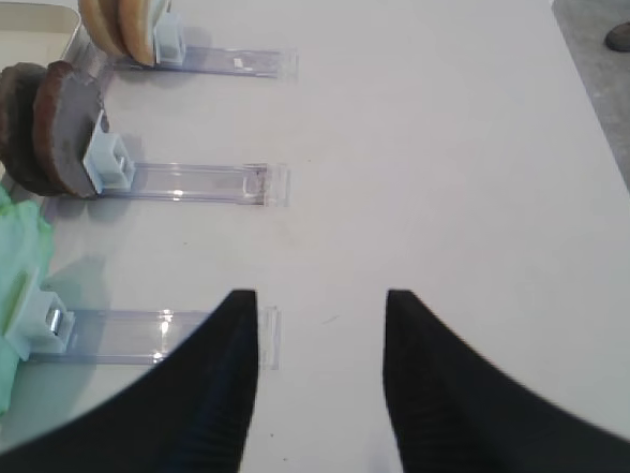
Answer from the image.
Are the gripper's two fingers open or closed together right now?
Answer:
The gripper is open, with a clear gap between its two fingers.
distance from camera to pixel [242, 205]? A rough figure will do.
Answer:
The camera is 0.40 meters from pixel [242, 205].
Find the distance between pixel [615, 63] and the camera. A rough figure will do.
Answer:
Depth: 1.77 meters.
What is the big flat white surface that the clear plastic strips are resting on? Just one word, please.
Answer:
Table
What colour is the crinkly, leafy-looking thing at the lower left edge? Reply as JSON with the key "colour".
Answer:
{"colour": "green"}
